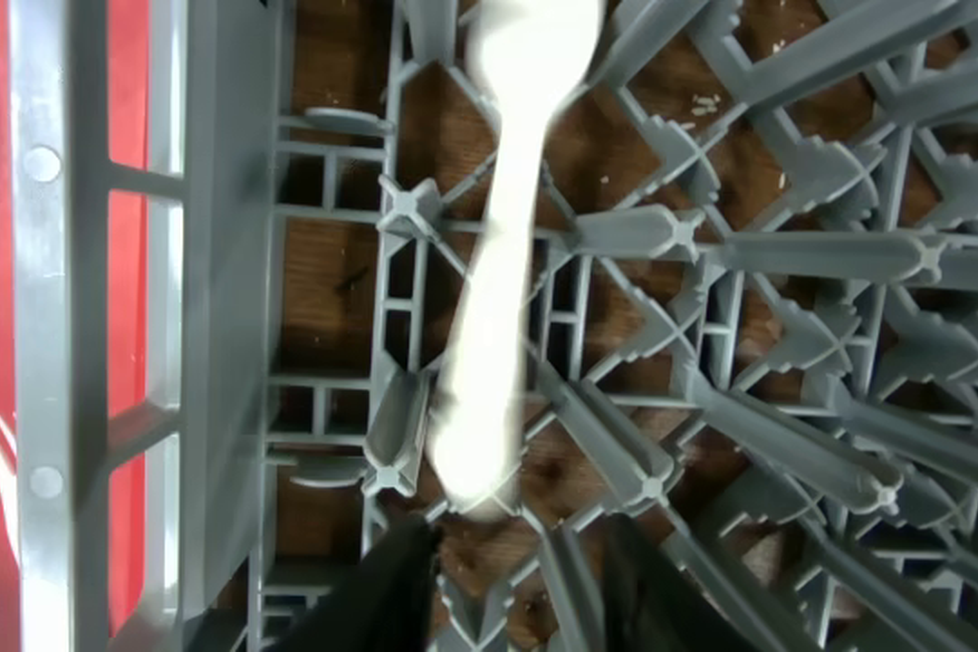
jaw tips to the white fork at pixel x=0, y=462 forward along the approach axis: 8 centimeters
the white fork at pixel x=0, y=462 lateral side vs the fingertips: left
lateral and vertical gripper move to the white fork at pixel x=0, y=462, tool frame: left 17 centimeters / down 5 centimeters
